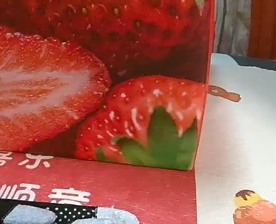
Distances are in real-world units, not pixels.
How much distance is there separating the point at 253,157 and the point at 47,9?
188mm

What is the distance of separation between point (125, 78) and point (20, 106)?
0.078m

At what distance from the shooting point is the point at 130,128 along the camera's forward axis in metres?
0.199

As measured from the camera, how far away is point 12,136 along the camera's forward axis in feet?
0.702

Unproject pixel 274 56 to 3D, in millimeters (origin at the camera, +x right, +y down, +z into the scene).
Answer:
(295, -125, 577)

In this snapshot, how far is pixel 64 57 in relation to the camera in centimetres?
17.8

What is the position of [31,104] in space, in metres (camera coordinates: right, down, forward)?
(-0.073, -0.006, 0.197)

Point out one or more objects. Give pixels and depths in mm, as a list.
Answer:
- mat [154,195]: 193 mm

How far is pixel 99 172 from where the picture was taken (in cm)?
20.8

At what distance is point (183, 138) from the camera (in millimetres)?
199

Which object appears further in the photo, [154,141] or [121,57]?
[154,141]

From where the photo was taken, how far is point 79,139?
0.209 meters

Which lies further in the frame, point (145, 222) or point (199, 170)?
point (199, 170)

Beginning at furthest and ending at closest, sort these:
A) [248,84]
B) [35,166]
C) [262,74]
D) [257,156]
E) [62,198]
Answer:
1. [262,74]
2. [248,84]
3. [257,156]
4. [35,166]
5. [62,198]

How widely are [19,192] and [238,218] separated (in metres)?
0.150

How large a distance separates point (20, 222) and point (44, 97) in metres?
0.090

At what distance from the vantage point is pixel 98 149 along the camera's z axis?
0.211m

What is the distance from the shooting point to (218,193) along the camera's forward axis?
19.6 cm
